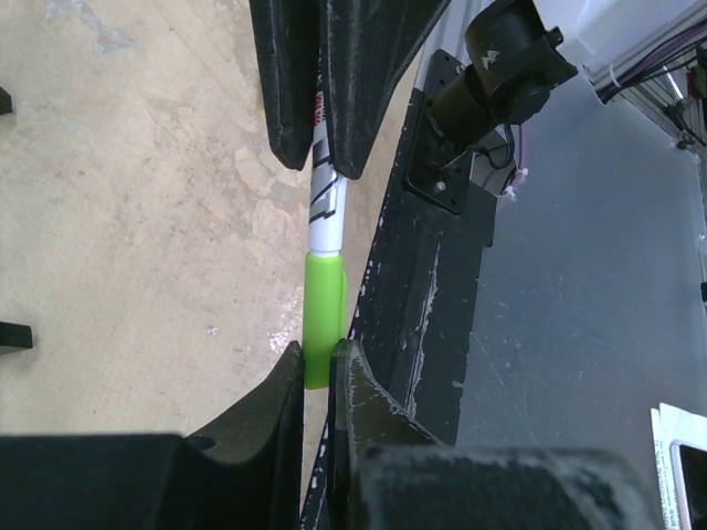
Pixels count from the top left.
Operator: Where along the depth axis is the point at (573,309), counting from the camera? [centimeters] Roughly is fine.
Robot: about 51 centimeters
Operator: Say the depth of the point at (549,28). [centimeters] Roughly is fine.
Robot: about 37 centimeters
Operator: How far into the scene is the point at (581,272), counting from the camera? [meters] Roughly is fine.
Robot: about 0.53 meters
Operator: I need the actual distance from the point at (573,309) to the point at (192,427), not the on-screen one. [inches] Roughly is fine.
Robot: about 16 inches
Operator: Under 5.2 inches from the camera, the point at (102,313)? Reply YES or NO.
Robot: NO
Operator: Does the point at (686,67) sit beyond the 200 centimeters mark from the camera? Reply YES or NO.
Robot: NO
